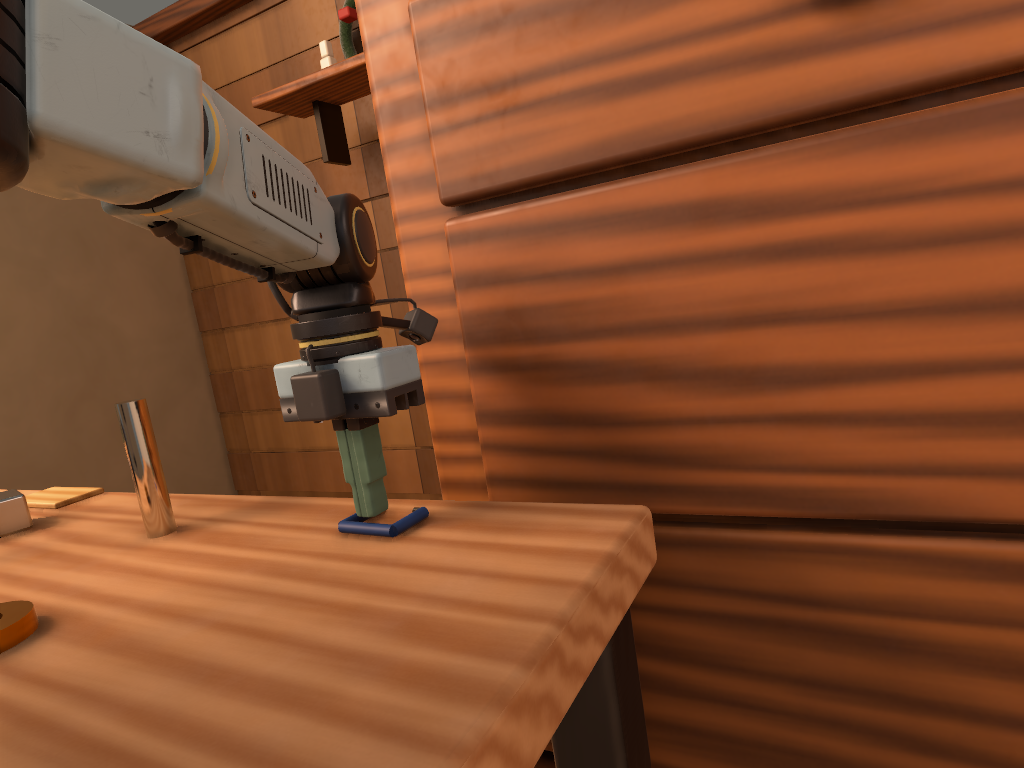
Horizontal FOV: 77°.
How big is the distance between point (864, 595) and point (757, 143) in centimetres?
34.5

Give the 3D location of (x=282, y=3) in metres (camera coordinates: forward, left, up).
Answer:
(3.010, 1.078, 1.788)

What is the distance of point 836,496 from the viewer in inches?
18.73

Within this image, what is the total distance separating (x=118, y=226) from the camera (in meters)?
3.349

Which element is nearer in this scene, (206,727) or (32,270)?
(206,727)

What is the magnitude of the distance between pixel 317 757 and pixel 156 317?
12.355ft

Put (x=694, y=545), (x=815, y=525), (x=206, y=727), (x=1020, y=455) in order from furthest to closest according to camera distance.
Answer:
(x=694, y=545)
(x=815, y=525)
(x=1020, y=455)
(x=206, y=727)

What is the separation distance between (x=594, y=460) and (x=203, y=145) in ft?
1.267

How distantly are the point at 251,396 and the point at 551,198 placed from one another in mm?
3451

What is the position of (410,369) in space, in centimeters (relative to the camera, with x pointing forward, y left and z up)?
(49.5, 7.8, 1.1)

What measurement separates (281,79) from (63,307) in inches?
59.88

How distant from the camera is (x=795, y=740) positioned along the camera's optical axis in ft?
1.731

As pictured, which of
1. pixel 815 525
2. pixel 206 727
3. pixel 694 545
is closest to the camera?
pixel 206 727

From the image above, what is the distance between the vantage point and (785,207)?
45.3 cm

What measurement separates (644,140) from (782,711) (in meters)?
0.473

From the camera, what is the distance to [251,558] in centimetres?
50.9

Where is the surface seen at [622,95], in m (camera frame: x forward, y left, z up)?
(0.489, -0.084, 0.220)

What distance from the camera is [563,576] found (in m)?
0.394

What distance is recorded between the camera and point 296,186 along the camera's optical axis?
1.311 feet

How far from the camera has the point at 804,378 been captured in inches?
18.49

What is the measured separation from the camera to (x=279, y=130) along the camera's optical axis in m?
3.157

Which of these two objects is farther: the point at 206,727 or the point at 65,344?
the point at 65,344

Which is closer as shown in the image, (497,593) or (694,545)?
(497,593)
